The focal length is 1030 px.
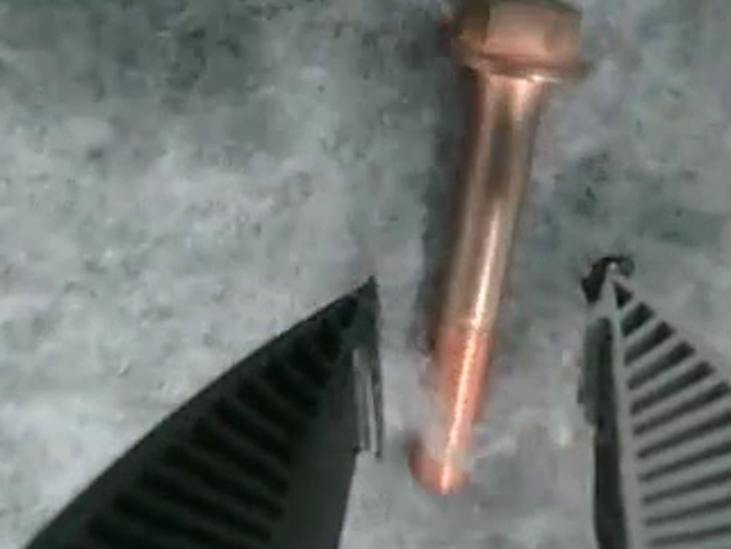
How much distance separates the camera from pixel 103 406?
0.15 meters

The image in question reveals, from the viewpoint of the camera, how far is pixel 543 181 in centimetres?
15.0

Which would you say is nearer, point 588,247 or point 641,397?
point 641,397

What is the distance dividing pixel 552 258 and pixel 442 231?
0.058ft

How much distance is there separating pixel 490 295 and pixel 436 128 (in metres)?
0.03

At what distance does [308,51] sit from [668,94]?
0.05 meters

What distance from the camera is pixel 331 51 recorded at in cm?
14.1

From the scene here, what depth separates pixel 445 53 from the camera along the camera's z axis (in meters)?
0.14

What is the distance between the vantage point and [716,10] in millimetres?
146

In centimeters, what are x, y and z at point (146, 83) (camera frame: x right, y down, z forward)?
(-3.0, -2.6, 13.9)

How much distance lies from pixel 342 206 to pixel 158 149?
2.7 cm

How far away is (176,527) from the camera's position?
9.5cm

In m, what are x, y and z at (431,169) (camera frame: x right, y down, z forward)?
(0.010, -0.015, 0.148)

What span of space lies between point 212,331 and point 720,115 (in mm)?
82

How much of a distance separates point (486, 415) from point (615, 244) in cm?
3.3

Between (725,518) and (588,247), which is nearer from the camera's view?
(725,518)

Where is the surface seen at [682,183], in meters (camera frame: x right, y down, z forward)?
(0.048, -0.014, 0.153)

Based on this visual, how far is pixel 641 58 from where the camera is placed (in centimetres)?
14.7

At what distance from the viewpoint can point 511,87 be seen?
0.447ft

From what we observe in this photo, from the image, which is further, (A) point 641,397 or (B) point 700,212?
(B) point 700,212

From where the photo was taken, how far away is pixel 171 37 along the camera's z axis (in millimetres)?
138
